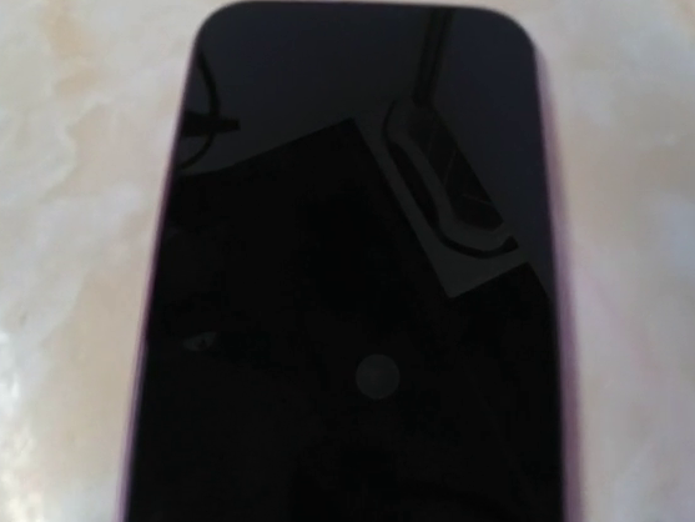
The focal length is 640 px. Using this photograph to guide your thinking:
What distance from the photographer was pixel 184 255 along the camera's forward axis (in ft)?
0.359

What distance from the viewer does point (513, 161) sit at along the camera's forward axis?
11.8 centimetres

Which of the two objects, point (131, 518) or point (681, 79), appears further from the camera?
point (681, 79)

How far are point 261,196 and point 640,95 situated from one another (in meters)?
0.083

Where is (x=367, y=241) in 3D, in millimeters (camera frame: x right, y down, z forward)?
(4, -3, 112)

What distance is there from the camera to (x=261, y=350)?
103 millimetres

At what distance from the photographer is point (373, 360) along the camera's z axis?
0.103 metres

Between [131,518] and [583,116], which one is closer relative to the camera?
[131,518]

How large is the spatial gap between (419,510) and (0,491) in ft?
0.246

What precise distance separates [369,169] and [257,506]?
0.204 feet

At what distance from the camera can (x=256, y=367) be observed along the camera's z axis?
0.102m

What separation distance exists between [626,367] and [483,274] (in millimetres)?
31

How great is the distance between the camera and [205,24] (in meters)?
0.129

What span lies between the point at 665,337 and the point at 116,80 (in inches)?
4.90

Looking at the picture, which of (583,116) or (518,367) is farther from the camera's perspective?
(583,116)

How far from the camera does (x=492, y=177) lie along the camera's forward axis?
0.117 m

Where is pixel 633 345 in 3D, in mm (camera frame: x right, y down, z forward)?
(52, 15, 110)

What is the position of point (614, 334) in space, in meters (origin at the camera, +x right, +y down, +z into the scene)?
(0.049, 0.013, 0.111)

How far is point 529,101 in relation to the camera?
123 mm

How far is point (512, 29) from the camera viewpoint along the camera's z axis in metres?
0.128
